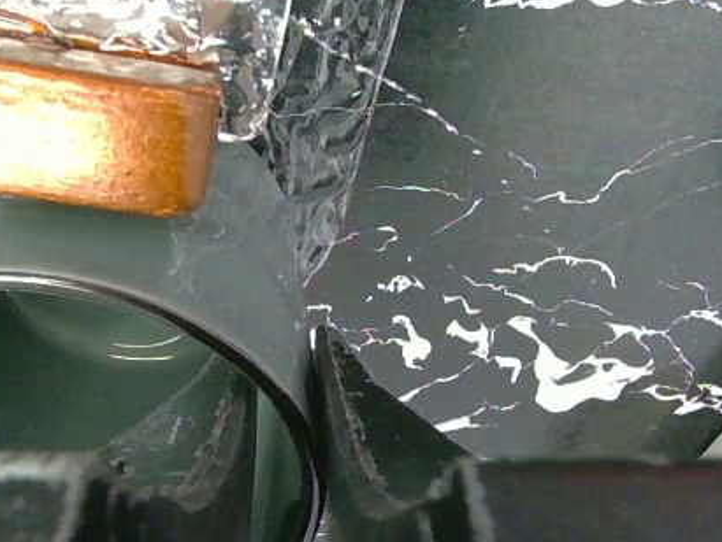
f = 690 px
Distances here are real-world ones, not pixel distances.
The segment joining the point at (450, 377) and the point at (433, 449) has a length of 15.3 cm.
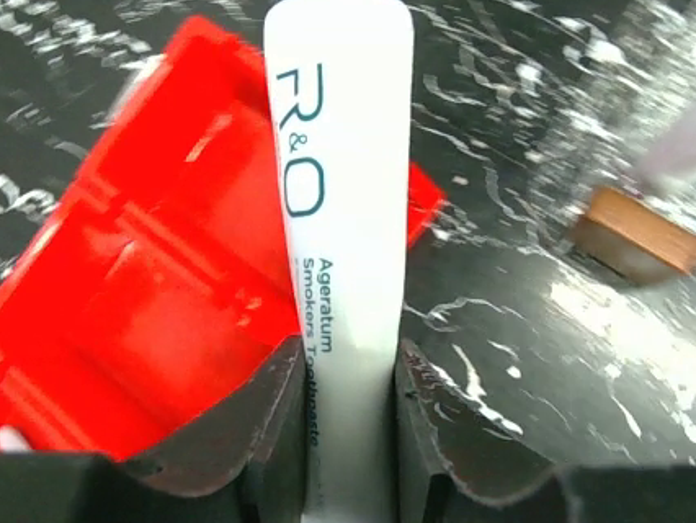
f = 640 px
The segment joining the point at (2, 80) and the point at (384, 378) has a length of 49.6 cm.
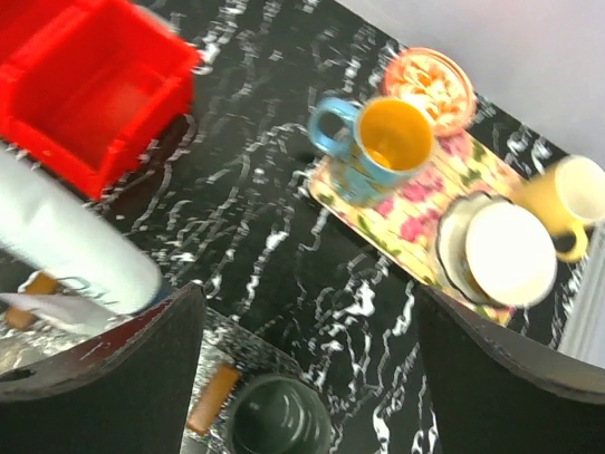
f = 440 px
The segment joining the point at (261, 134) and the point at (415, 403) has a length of 36.5 cm.
